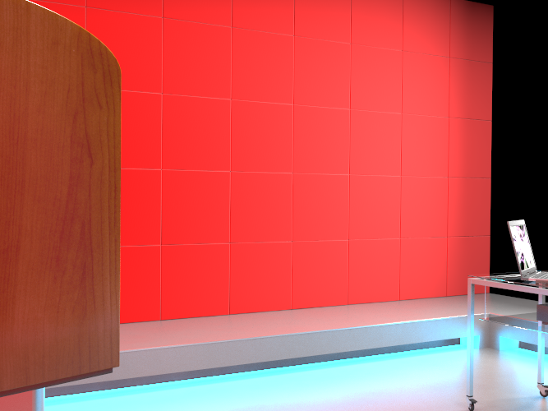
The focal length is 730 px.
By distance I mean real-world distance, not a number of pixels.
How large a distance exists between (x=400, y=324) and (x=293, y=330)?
0.77 m

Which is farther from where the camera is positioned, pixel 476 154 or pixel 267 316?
pixel 476 154

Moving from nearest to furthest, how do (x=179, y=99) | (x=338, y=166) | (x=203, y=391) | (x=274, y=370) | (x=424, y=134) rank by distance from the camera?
(x=203, y=391) < (x=274, y=370) < (x=179, y=99) < (x=338, y=166) < (x=424, y=134)

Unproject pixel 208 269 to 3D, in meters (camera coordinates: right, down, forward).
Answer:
(-0.45, 0.44, 5.02)

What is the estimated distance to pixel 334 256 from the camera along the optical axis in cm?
551

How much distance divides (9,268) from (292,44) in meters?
4.74

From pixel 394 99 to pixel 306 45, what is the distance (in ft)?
2.92

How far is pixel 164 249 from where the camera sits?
4.86 metres

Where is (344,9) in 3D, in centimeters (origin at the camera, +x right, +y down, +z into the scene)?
(54, -149, 551)

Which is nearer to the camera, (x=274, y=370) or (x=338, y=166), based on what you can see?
(x=274, y=370)

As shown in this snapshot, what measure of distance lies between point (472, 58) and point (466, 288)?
1.96 meters

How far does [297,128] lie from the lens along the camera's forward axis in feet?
17.5

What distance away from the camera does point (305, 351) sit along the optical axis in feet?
14.7

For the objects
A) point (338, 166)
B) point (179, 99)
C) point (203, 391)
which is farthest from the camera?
point (338, 166)

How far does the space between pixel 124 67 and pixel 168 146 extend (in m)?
0.58

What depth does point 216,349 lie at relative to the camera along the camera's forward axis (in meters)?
4.18

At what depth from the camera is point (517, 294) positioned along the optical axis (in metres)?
6.01

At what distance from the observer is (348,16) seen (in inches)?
218

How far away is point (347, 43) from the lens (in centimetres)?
553

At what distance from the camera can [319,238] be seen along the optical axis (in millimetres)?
5441

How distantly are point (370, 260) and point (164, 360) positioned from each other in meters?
2.16

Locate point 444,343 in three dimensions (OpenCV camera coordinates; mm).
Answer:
(1247, 1004, 5270)

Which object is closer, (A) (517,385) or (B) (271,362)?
(A) (517,385)
